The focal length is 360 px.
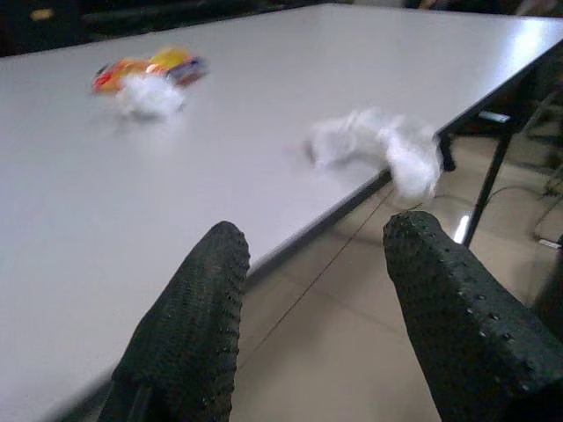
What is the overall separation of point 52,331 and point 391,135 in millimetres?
260

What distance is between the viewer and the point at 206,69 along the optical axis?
0.539m

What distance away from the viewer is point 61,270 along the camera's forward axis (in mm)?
212

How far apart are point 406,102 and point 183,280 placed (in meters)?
0.423

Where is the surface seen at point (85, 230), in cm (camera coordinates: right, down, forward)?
(-13.4, 1.4, 24.1)

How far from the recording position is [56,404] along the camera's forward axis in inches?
5.92

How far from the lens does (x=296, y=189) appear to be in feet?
0.926

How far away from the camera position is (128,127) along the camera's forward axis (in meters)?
0.377

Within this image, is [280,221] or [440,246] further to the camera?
[280,221]

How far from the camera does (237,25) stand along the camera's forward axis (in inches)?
33.47

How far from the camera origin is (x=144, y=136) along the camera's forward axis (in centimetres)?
35.9

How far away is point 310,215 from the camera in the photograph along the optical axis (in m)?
0.255

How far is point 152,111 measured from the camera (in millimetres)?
376

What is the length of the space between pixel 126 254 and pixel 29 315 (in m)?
0.057

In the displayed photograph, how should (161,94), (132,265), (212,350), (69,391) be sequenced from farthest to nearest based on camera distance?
(161,94) > (132,265) > (69,391) > (212,350)

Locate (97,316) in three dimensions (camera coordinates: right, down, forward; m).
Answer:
(-0.098, 0.056, 0.185)

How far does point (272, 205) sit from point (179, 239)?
0.231ft

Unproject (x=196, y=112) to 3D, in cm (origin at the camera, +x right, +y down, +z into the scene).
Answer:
(-10.1, -11.2, 40.8)

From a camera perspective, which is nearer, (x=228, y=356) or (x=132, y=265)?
(x=228, y=356)

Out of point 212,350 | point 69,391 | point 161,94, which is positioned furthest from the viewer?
point 161,94

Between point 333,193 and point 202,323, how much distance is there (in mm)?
222

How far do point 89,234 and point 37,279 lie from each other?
1.65 inches

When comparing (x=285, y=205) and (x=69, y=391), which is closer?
(x=69, y=391)
